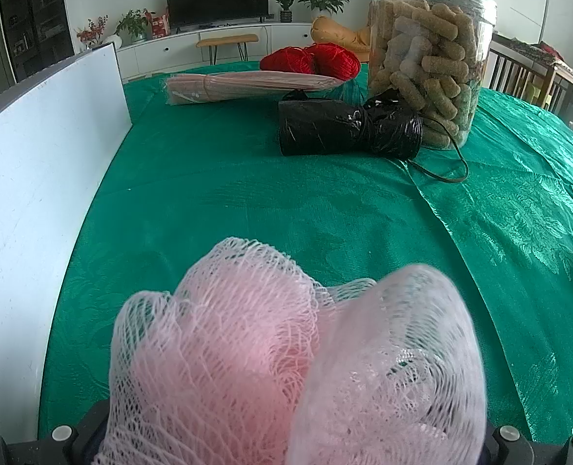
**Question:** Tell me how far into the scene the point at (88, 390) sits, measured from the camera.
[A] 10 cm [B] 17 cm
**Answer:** [A] 10 cm

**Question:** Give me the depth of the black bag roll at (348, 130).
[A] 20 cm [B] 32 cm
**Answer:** [A] 20 cm

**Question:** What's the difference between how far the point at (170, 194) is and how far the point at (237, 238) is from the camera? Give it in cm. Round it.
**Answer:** 3 cm

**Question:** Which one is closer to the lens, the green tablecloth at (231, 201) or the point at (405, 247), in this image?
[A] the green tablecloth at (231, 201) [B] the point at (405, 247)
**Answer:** [B] the point at (405, 247)

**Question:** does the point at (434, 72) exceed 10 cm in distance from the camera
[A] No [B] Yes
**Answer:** [B] Yes

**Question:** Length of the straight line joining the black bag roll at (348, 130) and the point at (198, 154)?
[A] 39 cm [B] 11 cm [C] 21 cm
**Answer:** [B] 11 cm

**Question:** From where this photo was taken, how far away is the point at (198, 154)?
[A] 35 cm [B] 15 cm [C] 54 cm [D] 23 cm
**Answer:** [D] 23 cm

